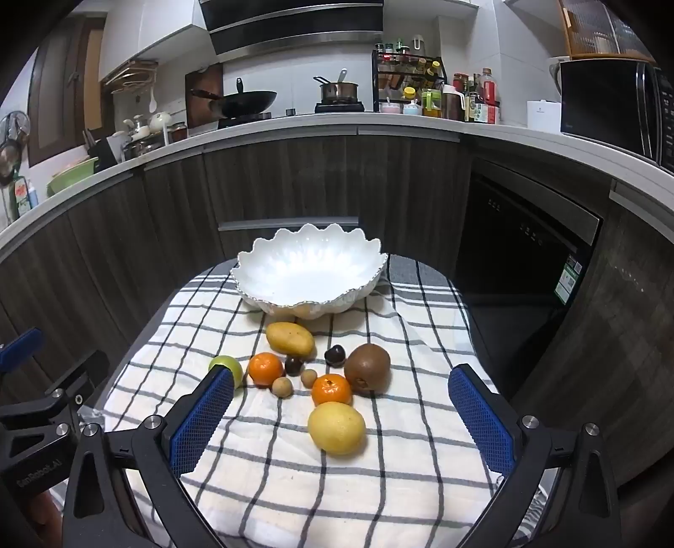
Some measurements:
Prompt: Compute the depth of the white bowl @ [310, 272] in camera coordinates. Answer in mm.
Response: About 536 millimeters.

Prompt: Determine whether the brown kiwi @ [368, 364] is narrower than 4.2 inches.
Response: yes

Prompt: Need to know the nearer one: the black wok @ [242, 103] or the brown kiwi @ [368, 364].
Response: The brown kiwi is nearer.

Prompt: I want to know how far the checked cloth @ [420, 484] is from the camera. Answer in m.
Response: Maybe 0.21 meters.

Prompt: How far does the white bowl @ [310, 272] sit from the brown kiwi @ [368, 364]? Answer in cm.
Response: Looks like 29 centimeters.

